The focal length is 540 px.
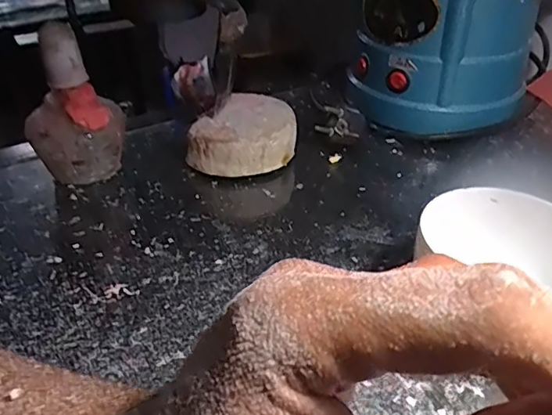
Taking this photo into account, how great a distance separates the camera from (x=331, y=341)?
10.5 centimetres

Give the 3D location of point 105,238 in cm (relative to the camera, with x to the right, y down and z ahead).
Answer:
(-11.9, 2.2, 37.5)

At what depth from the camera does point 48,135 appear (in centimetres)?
41.3

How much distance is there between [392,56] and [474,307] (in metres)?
0.40

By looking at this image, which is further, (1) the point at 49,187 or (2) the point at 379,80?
(2) the point at 379,80

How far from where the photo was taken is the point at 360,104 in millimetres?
513

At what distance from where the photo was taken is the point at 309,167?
0.45 m

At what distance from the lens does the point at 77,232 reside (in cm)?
38.0

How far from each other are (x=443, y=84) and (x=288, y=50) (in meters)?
0.54

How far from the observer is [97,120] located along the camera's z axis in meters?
0.39

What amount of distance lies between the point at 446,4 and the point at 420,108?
89 millimetres

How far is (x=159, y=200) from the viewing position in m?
0.41

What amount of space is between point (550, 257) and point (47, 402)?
27.0cm

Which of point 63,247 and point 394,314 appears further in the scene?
point 63,247

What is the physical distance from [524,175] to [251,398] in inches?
16.36

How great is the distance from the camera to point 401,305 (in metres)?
0.10

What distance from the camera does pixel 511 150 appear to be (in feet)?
1.57

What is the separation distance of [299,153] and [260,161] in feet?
0.15

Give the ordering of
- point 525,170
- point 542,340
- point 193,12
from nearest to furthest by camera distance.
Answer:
point 542,340
point 525,170
point 193,12

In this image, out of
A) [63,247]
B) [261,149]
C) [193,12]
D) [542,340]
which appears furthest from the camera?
[193,12]

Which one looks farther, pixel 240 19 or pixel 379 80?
pixel 379 80

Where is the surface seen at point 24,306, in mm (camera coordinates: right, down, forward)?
(-150, 59, 322)

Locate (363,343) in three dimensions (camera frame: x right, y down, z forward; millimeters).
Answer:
(17, 26, 102)
